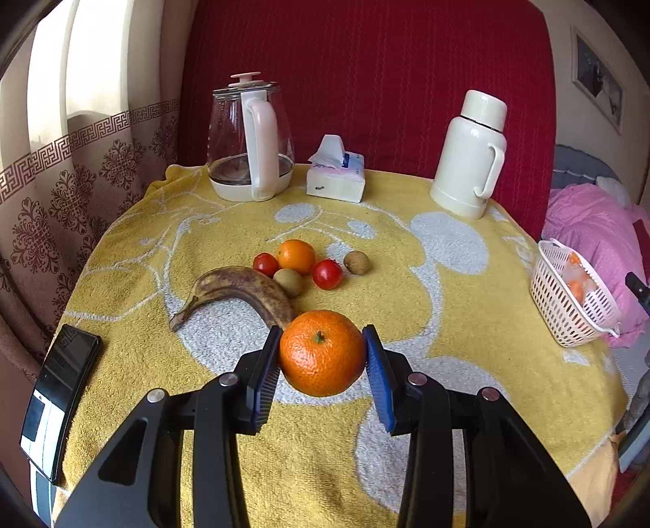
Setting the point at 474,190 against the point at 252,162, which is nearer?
the point at 252,162

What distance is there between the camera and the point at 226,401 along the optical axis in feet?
0.214

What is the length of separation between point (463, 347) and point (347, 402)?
12.7cm

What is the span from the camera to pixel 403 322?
227mm

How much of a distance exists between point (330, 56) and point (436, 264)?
84.8 centimetres

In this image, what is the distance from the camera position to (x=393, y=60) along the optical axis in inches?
26.06

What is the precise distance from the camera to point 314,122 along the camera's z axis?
0.792 metres

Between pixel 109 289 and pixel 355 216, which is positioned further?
pixel 355 216

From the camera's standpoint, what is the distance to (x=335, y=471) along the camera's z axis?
0.409 ft

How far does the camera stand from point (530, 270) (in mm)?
306

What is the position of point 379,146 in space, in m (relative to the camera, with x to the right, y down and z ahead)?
(0.208, -0.448, 0.826)

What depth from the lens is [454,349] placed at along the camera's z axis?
8.06 inches

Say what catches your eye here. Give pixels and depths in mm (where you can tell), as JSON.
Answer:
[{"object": "tissue pack", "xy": [336, 181], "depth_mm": 379}, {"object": "glass kettle", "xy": [250, 142]}, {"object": "cream thermos", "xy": [471, 154], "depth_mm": 347}, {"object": "orange tangerine", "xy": [322, 352], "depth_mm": 93}, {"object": "black phone", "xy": [57, 402]}, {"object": "white basket", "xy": [569, 299]}]

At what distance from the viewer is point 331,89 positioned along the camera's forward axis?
72.9 cm

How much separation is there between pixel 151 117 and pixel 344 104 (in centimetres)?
66.5

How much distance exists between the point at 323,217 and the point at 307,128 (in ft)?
2.060

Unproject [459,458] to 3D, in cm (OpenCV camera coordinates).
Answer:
(10.3, 14.3, 12.5)

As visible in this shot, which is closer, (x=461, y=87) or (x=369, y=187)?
(x=369, y=187)
